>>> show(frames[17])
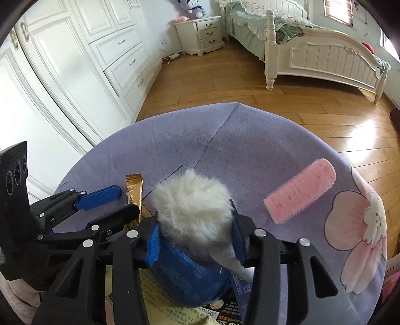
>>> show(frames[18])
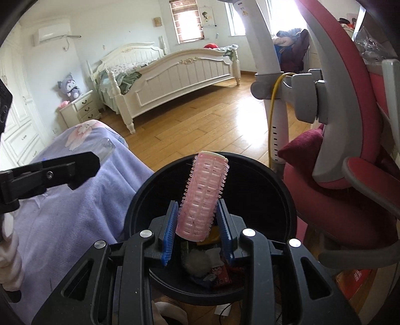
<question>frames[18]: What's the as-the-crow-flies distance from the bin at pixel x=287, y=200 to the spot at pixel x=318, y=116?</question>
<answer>16.0 cm</answer>
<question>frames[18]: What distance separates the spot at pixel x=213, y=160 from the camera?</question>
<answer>11.5 cm</answer>
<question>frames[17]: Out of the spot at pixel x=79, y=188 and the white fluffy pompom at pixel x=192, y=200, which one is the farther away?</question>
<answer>The spot at pixel x=79, y=188</answer>
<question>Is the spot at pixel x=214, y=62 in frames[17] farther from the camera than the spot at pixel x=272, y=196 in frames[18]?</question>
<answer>Yes</answer>
